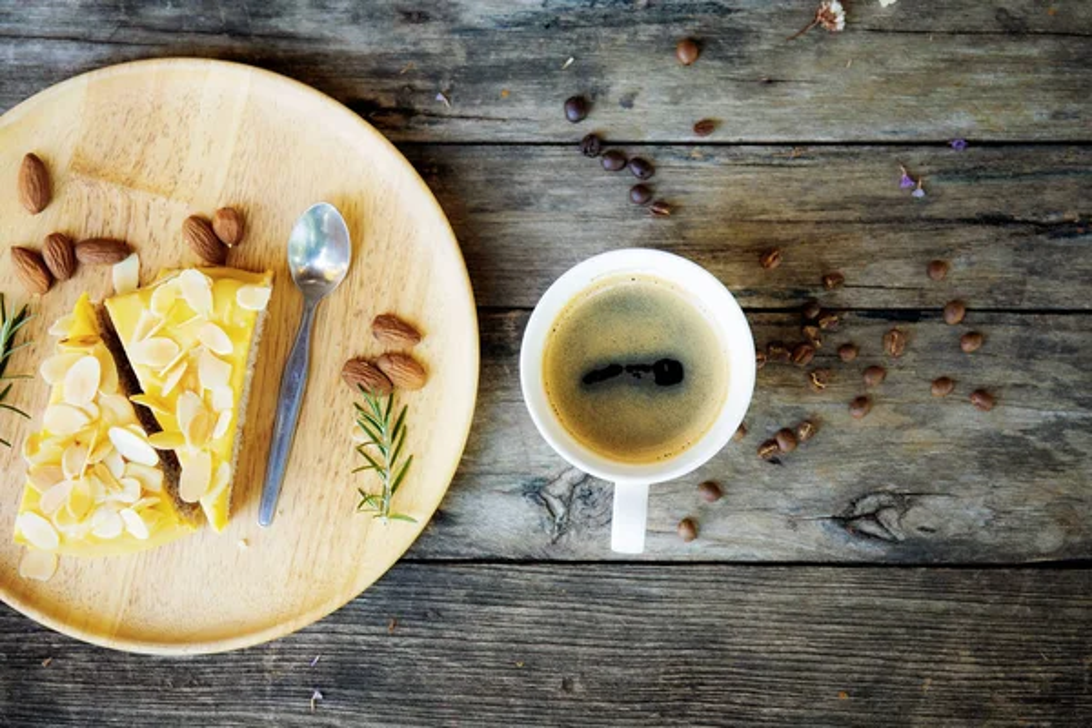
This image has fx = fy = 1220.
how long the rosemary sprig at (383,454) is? Measured end to end, the rosemary sprig at (383,454) is approximately 4.9 cm.
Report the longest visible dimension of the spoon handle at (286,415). Based on the photo, the length of the spoon handle at (286,415) is estimated at 9.1 cm.
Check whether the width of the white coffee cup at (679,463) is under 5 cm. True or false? false
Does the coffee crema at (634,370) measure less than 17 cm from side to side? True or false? true
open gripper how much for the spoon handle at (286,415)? Measured across, the spoon handle at (286,415) comes to 0.9 cm.
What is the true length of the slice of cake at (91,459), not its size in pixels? Tip to tip, the slice of cake at (91,459) measures about 10.2 cm.
